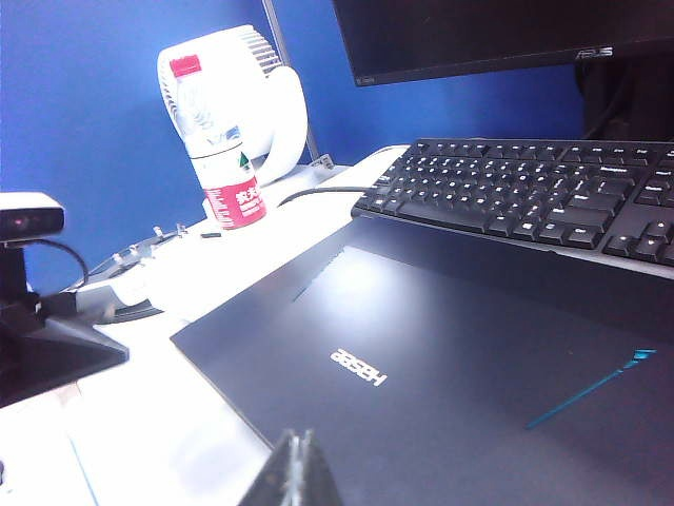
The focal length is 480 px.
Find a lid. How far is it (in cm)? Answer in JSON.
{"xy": [185, 65], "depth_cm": 50.4}
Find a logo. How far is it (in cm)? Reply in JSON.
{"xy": [342, 357], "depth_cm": 32.6}
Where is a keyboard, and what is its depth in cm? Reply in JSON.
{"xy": [593, 200], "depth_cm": 40.1}
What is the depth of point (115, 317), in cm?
63.8
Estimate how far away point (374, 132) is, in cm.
85.1
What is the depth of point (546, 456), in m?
0.22
